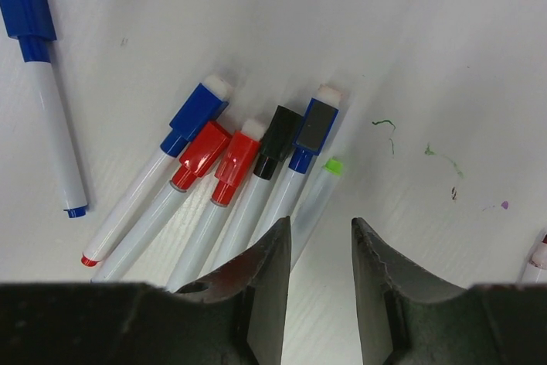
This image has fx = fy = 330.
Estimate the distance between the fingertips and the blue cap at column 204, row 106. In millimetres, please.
Approximately 73 mm
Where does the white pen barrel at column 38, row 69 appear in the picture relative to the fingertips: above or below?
Above
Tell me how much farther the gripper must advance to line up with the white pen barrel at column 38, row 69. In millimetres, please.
Approximately 51 mm
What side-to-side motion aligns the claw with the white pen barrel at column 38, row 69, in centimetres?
12.5 cm left
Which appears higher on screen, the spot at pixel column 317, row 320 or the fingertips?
The fingertips
